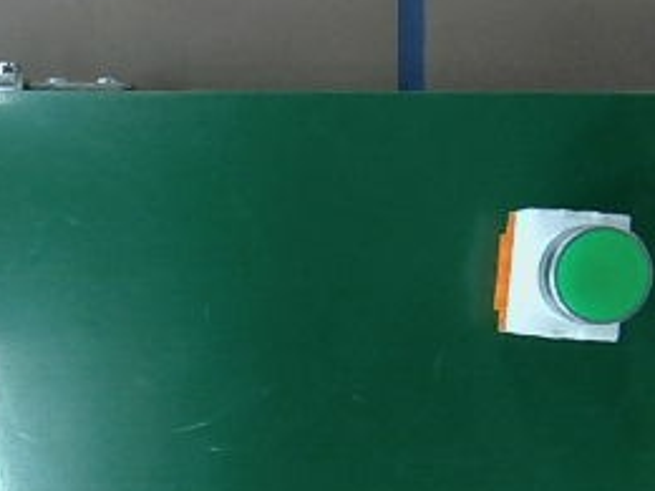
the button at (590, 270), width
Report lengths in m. roughly 0.029 metres
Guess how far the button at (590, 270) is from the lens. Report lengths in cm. I'd say 33.4 centimetres.
